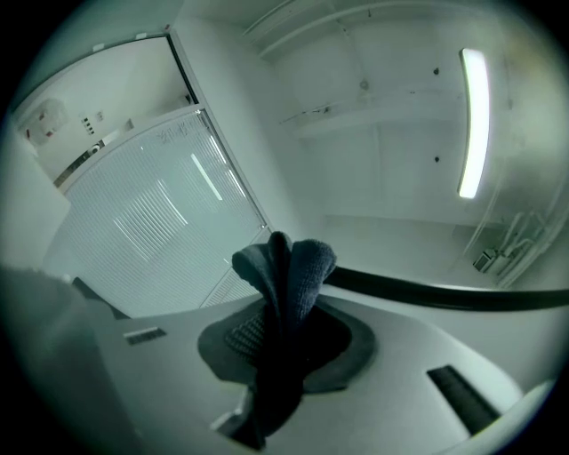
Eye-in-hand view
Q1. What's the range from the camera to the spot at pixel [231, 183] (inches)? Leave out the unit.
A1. 43.1

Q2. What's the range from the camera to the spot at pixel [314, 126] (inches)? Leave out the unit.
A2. 60.2

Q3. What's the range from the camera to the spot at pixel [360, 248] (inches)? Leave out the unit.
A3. 82.9

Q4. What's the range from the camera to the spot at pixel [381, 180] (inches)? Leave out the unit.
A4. 68.2

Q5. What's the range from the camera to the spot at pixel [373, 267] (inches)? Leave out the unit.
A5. 72.4

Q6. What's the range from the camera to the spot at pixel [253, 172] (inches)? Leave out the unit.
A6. 49.8

